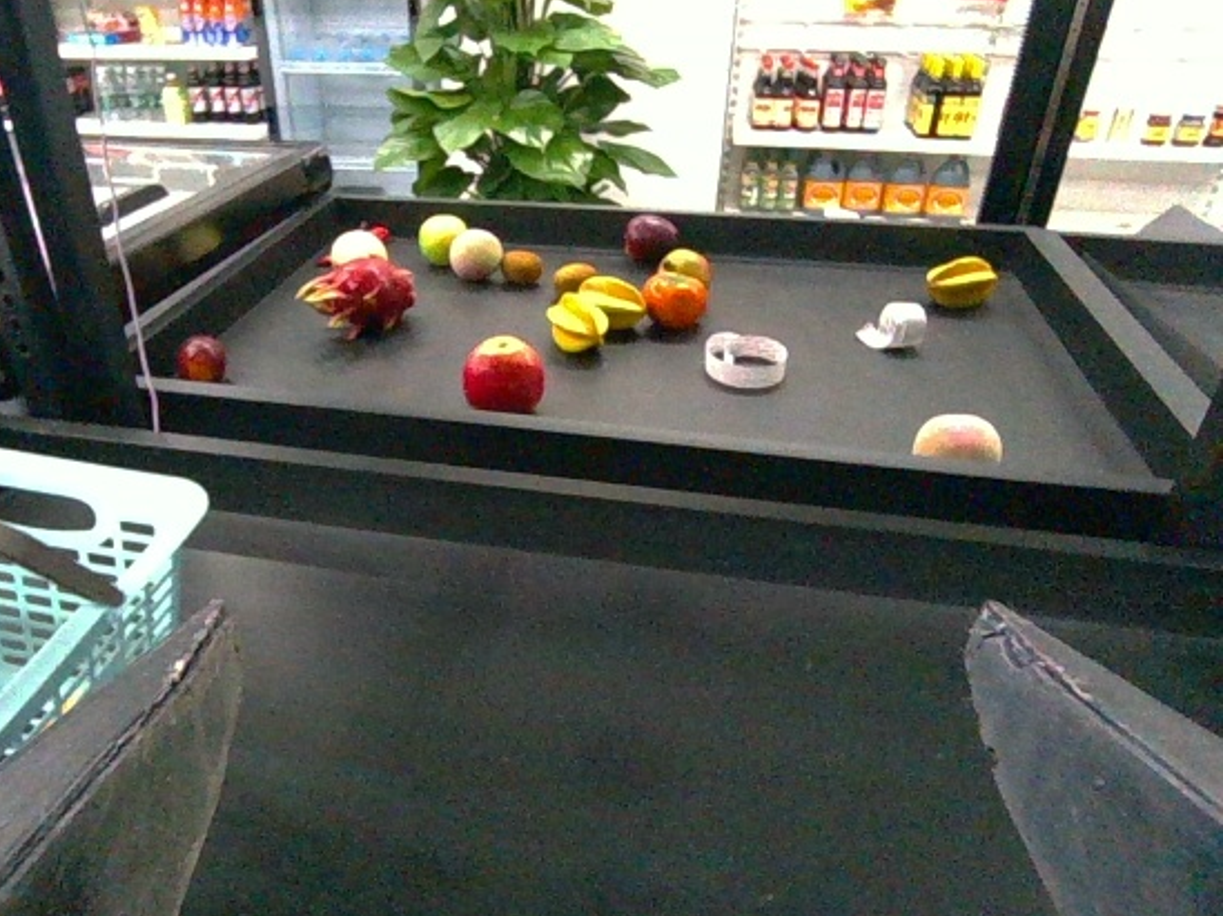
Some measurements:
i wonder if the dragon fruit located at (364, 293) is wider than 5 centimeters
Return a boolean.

true

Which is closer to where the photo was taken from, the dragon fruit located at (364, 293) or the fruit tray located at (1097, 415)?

I'd say the fruit tray.

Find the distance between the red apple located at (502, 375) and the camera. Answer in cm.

Estimated at 99.5 centimeters.

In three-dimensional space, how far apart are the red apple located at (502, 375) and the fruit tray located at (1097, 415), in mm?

I'd say 661 millimeters.

